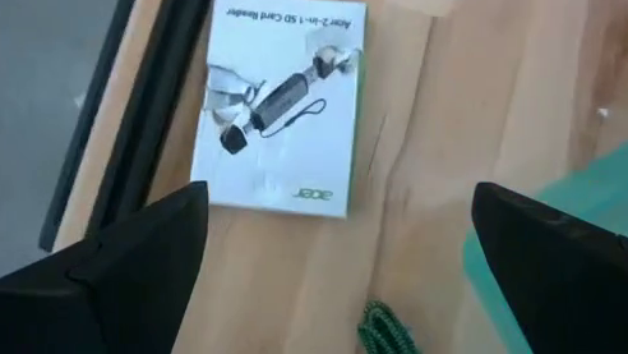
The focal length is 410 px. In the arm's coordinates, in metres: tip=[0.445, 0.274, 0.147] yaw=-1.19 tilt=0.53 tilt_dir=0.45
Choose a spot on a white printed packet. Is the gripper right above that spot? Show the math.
White printed packet: at (280, 101)
Where the gripper would land: (334, 201)
Error right in the image ≈ -0.028 m
Error up in the image ≈ 0.051 m
Image right, in the arm's axes = (cos(yaw), sin(yaw)) = (cos(-1.19), sin(-1.19)) = (0.372, -0.928)
Image up, in the arm's axes = (-sin(yaw), cos(yaw)) = (0.928, 0.372)
Move = error right × image right + error up × image up = -0.028 × (0.372, -0.928) + 0.051 × (0.928, 0.372) = (0.037, 0.045) m
Target = tip + move = (0.445, 0.274) + (0.037, 0.045) = (0.482, 0.319) m
Distance to move = √(0.037² + 0.045²) = 0.058 m
Lined up (within 0.02 m)? 0.058 ≥ 0.02, so no
